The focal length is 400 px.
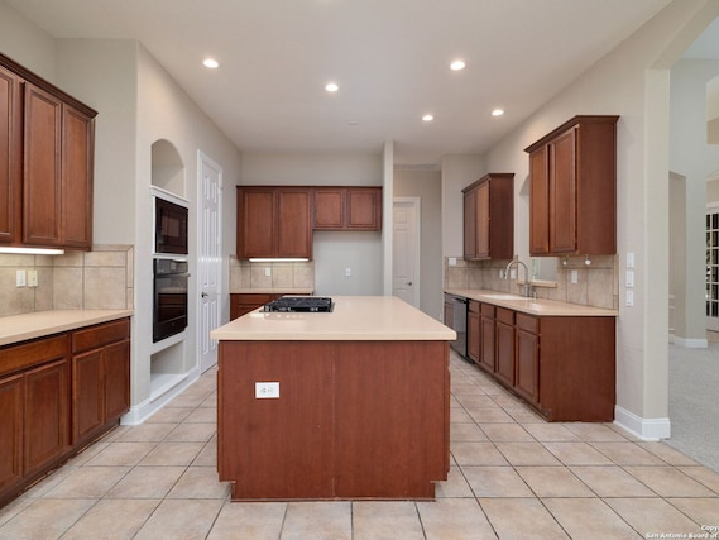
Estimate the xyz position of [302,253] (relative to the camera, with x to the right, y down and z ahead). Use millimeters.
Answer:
(-828, -239, 5841)

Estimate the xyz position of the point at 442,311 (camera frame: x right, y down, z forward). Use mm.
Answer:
(1366, 685, 6695)

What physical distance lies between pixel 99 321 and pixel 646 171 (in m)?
3.93

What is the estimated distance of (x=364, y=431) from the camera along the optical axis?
2085 mm

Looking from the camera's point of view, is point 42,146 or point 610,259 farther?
point 610,259

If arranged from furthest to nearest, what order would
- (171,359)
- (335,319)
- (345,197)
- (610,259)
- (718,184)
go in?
(718,184), (345,197), (171,359), (610,259), (335,319)

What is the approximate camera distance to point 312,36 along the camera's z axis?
3.06 m

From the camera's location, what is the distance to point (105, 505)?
2034mm

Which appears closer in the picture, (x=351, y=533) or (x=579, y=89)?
(x=351, y=533)

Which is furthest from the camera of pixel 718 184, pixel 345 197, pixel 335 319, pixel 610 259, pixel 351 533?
pixel 718 184

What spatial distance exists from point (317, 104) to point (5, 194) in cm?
290

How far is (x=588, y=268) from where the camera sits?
3.60m

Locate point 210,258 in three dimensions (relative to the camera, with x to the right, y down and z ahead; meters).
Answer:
(-1.77, -0.14, 4.74)

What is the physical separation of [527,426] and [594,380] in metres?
0.65

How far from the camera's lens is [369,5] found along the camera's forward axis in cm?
270

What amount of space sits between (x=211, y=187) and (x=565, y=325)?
13.0 feet

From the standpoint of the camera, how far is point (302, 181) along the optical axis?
611 centimetres

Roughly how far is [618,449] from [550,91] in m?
3.24

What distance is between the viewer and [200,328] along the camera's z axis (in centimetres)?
444

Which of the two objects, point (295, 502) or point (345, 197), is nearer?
point (295, 502)

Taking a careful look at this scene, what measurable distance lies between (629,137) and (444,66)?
1571 mm

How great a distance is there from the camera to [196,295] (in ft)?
14.1

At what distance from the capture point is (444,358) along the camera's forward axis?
6.84 ft
